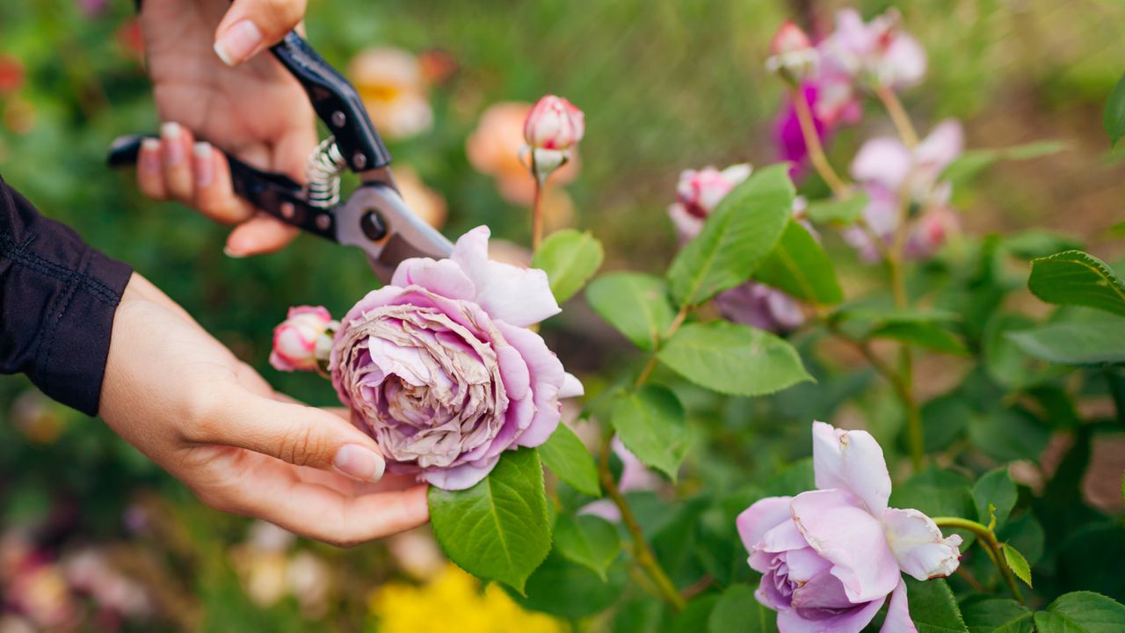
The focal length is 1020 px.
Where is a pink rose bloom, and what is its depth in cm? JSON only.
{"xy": [451, 364], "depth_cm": 40.2}
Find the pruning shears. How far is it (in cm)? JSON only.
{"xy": [324, 170], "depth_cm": 52.9}
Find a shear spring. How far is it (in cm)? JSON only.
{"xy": [324, 173], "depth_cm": 53.1}
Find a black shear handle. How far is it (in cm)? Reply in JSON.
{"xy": [252, 189], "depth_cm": 59.5}
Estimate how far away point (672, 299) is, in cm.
51.0
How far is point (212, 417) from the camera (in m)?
0.429
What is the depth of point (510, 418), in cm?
41.7
